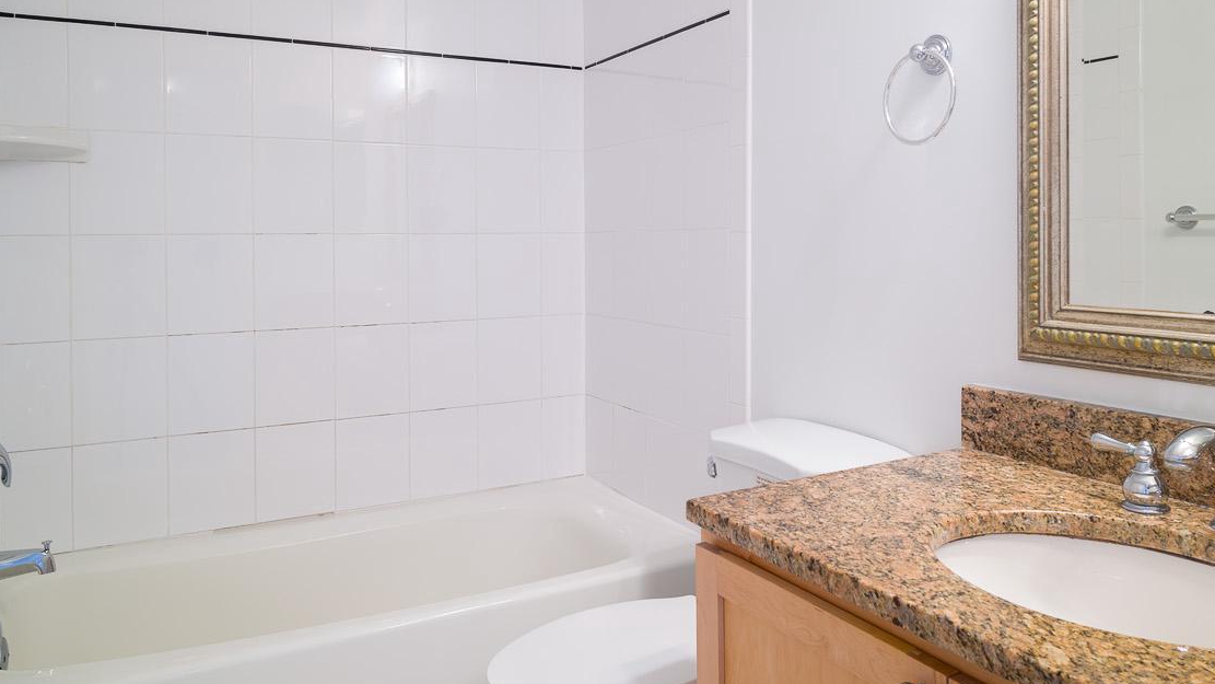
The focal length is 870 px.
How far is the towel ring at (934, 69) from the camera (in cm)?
150.3
